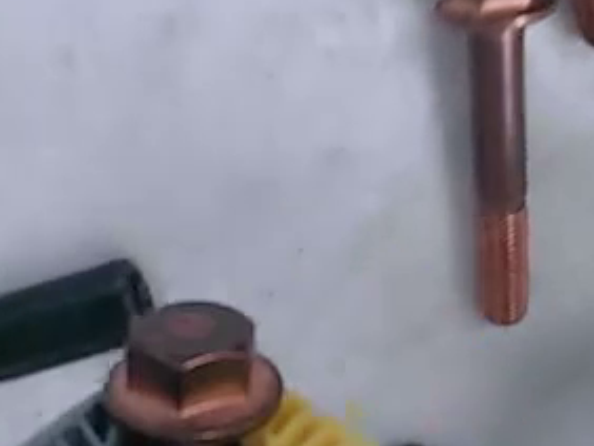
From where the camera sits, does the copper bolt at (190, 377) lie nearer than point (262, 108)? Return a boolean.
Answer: true
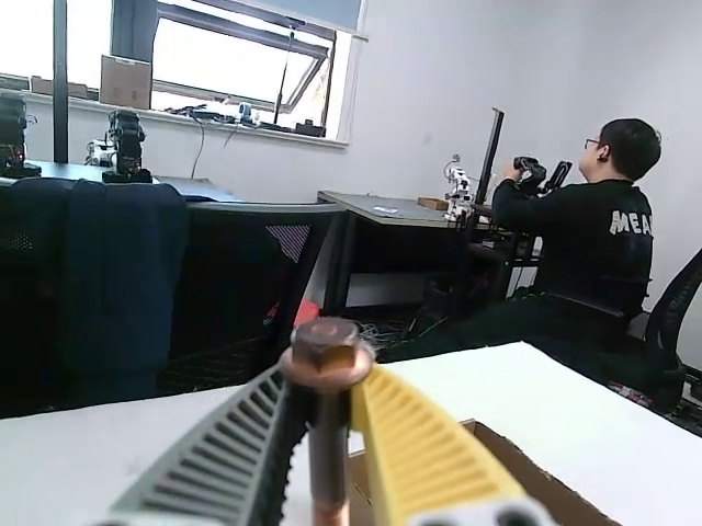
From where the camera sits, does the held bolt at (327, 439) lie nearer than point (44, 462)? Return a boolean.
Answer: true
